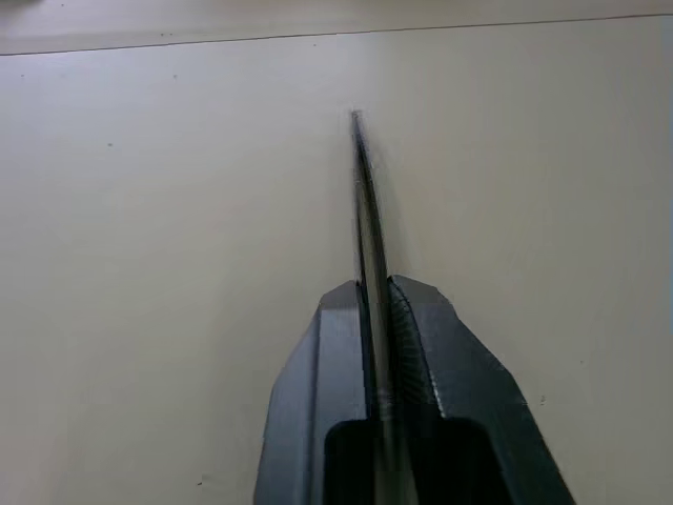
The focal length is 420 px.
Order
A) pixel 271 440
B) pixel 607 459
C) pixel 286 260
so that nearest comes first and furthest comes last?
pixel 271 440 → pixel 607 459 → pixel 286 260

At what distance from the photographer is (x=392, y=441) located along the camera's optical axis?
76 millimetres

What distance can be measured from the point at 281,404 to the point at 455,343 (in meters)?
0.030

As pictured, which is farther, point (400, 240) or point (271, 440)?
point (400, 240)

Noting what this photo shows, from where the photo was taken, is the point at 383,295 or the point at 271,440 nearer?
the point at 271,440

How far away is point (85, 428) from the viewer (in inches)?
3.69

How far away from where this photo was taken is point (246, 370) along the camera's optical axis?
0.100 metres

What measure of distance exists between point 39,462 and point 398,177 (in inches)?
4.81

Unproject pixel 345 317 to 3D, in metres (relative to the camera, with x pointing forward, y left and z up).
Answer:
(0.075, -0.001, -0.012)

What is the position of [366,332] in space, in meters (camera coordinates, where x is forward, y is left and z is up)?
(0.072, -0.005, -0.014)

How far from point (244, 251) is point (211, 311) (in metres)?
0.021

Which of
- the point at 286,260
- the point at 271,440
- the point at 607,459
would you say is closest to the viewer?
the point at 271,440

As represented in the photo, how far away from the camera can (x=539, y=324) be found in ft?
0.351

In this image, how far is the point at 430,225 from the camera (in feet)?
0.416

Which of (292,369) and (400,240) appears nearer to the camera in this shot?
(292,369)

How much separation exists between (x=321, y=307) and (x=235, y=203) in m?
0.070

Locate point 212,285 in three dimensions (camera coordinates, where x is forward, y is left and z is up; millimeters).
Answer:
(116, 35, -10)

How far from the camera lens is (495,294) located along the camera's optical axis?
112mm

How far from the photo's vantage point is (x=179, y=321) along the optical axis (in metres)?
0.110

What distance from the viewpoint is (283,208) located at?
13.3 centimetres

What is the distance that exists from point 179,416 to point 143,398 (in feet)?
0.034

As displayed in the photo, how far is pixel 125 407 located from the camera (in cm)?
9.6

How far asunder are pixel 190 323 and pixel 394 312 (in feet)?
0.185
